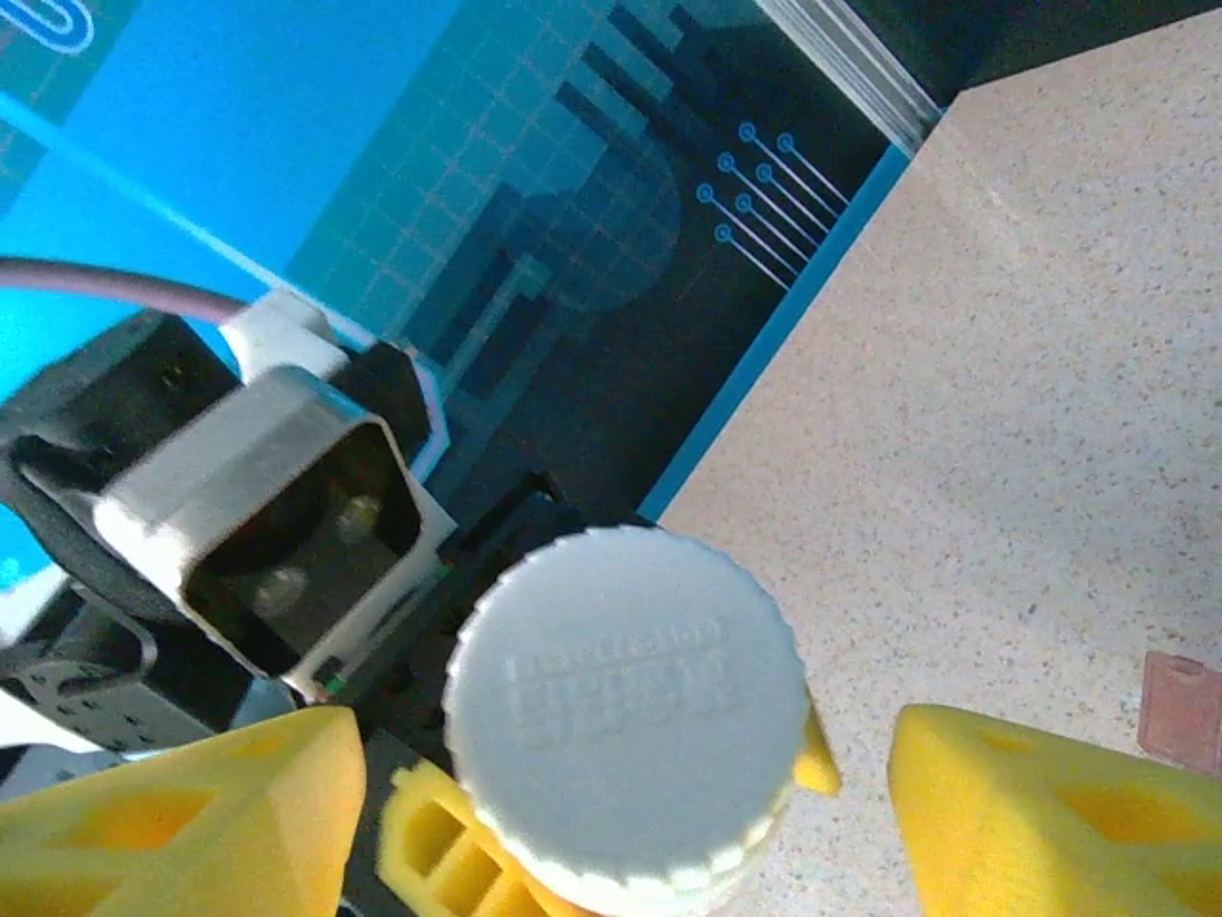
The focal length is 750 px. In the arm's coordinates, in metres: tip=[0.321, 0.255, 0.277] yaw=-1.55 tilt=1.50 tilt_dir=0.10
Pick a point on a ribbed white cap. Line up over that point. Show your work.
Ribbed white cap: pixel (625, 692)
Going straight down, the gripper lands at: (624, 743)
Gap right in the picture ≈ 0.010 m
Gap up in the picture ≈ -0.002 m
Picture right, in the arm's axes = (cos(yaw), sin(yaw)) = (cos(-1.55), sin(-1.55)) = (0.021, -1.000)
Picture up, in the arm's axes = (-sin(yaw), cos(yaw)) = (1.000, 0.021)
Move = gap right * picture right + gap up * picture up = 0.010 * (0.021, -1.000) + (-0.002) * (1.000, 0.021) = (-0.002, -0.010) m
Goal = tip + move = (0.321, 0.255) + (-0.002, -0.010) = (0.319, 0.245) m
Length of the move = sqrt((-0.002)^2 + (-0.010)^2) = 0.010 m
Lined up before the move (within 0.02 m)? 0.010 < 0.02, so yes
